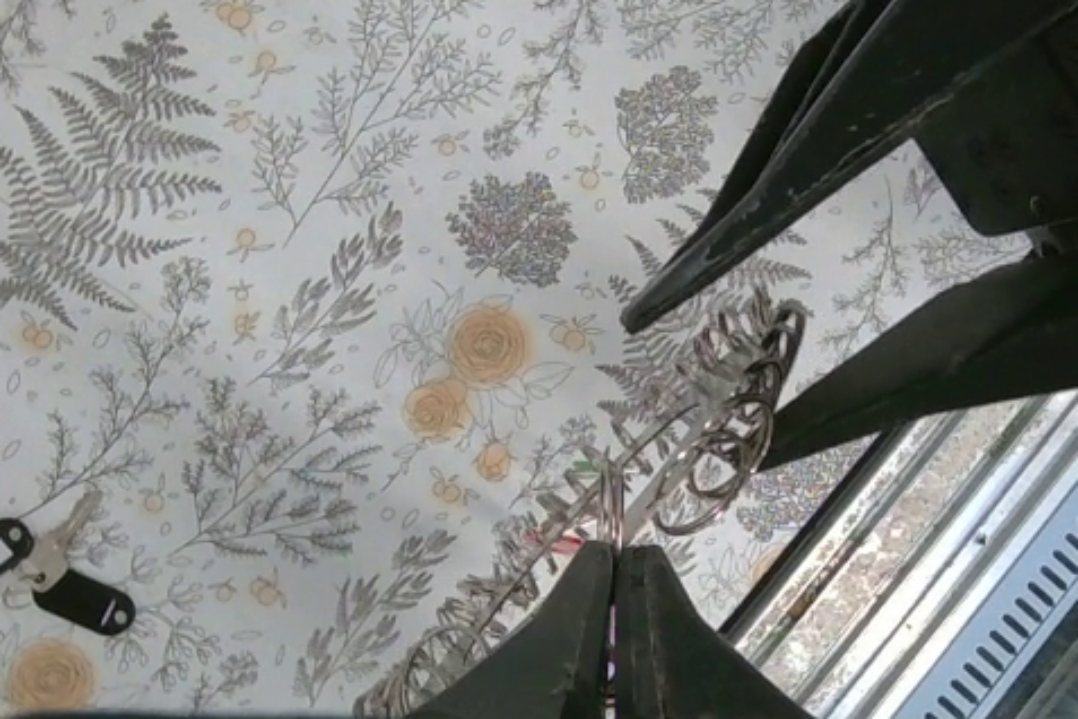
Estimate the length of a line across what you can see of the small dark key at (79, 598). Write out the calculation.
Physical size ≈ 4.1 cm
Edge pixels: (50, 586), (131, 621)
Size in the image = √((131 − 50)² + (621 − 586)²) = 88 px
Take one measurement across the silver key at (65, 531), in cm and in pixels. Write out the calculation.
Physical size ≈ 5.2 cm
Edge pixels: (32, 587), (90, 490)
Size in the image = √((90 − 32)² + (587 − 490)²) = 113 px
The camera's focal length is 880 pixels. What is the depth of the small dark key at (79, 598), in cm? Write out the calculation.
Distance from the camera = focal length × physical size ÷ size in the image = 880 × 4.1 ÷ 88 = 41.0 cm
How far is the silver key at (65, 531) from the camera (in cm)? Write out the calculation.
Distance from the camera = focal length × physical size ÷ size in the image = 880 × 5.2 ÷ 113 = 40.5 cm
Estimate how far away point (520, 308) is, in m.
0.437
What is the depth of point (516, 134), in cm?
43.8
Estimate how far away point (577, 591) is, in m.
0.115
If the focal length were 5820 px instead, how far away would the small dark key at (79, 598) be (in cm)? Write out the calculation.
Distance from the camera = focal length × physical size ÷ size in the image = 5820 × 4.1 ÷ 88 = 271.2 cm
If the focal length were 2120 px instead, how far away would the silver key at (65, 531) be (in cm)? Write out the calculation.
Distance from the camera = focal length × physical size ÷ size in the image = 2120 × 5.2 ÷ 113 = 97.6 cm
